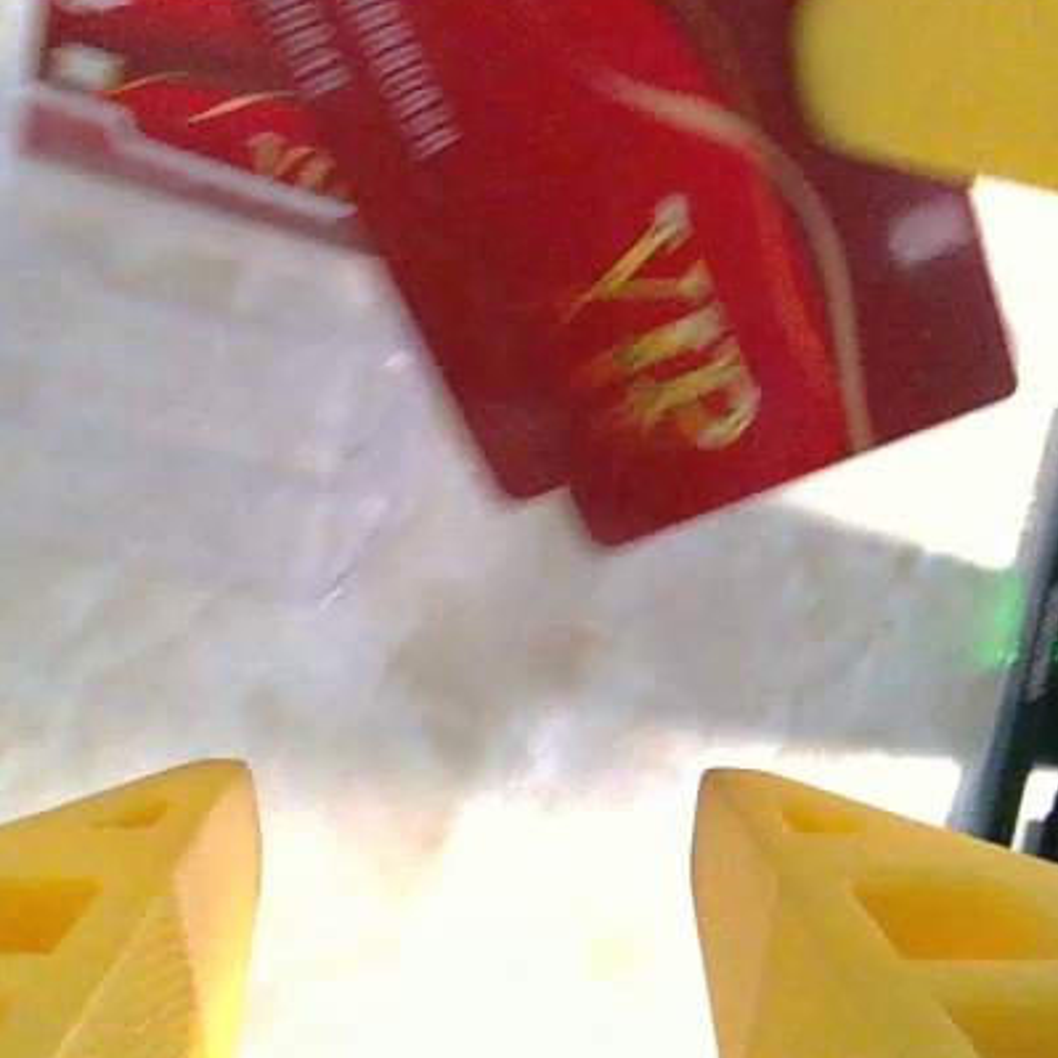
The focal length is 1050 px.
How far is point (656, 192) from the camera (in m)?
0.110
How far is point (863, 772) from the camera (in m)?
0.325
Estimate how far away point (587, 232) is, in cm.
11.2
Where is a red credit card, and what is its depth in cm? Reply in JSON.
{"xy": [619, 271], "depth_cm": 11.4}
